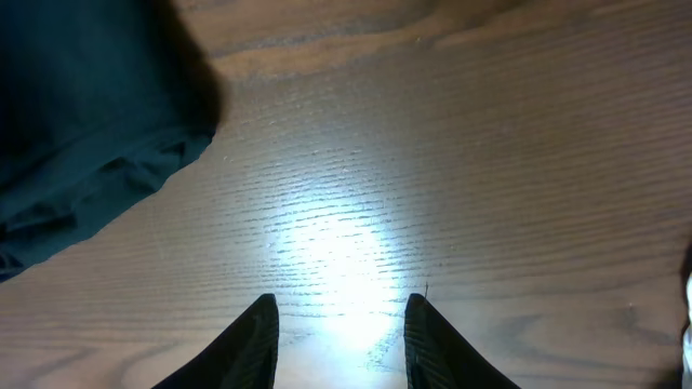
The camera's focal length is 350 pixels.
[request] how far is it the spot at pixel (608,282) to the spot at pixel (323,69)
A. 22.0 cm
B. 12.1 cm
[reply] A
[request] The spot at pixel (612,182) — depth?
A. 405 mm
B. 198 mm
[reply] B
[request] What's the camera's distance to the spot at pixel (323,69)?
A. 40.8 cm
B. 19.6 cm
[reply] B
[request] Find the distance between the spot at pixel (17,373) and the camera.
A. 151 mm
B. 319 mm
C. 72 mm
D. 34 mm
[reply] B
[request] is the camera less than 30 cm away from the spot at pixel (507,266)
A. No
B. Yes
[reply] B
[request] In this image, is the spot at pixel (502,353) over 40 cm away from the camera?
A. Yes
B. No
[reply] B
